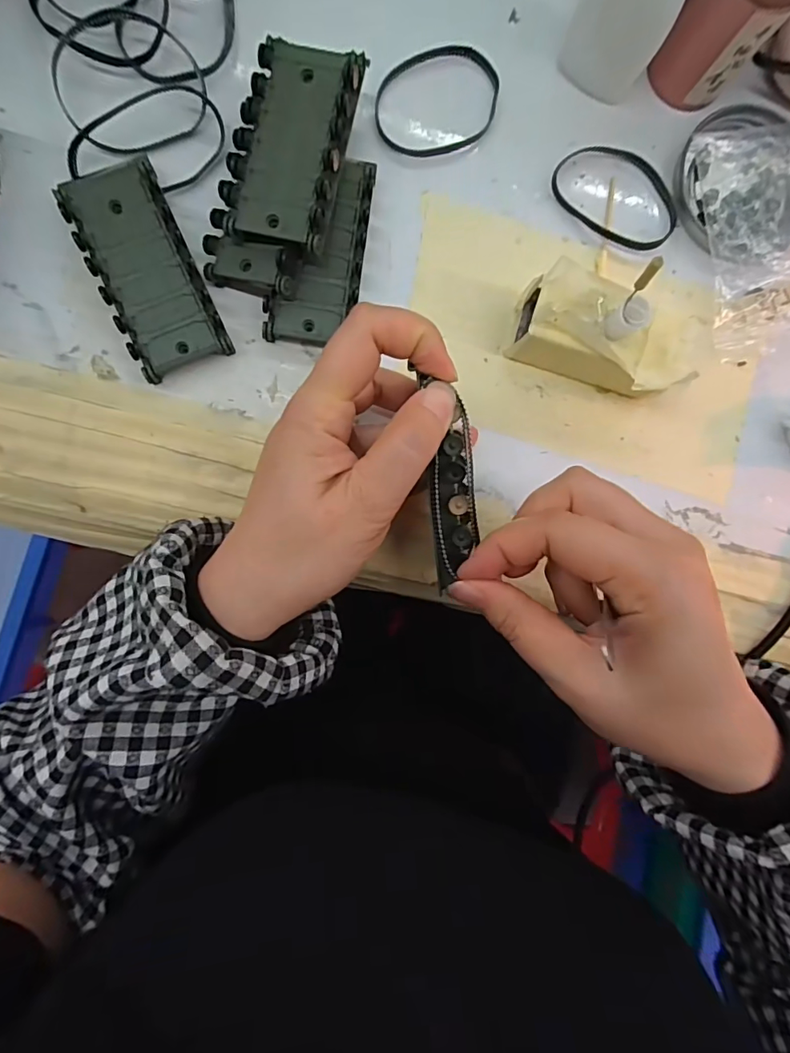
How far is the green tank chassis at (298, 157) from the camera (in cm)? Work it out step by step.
Opposite edges: (311, 47), (262, 241)
True size ≈ 8.8 cm
Apparent size = √((311 - 262)² + (241 - 47)²) = 200 px
Focal length ≈ 490 px
Depth = focal length · true size / apparent size = 490 · 8.8 / 200 = 21.6 cm
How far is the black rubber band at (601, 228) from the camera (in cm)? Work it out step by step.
Opposite edges: (564, 156), (671, 236)
True size ≈ 7.0 cm
Apparent size = √((671 - 564)² + (236 - 156)²) = 134 px
Depth = focal length · true size / apparent size = 490 · 7.0 / 134 = 25.6 cm
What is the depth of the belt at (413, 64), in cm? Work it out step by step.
Opposite edges: (374, 101), (497, 101)
True size ≈ 6.2 cm
Apparent size = 497 - 374 = 123 px
Depth = focal length · true size / apparent size = 490 · 6.2 / 123 = 24.7 cm
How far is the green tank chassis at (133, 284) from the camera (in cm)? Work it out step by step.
Opposite edges: (95, 171), (183, 366)
True size ≈ 9.9 cm
Apparent size = √((183 - 95)² + (366 - 171)²) = 214 px
Depth = focal length · true size / apparent size = 490 · 9.9 / 214 = 22.7 cm
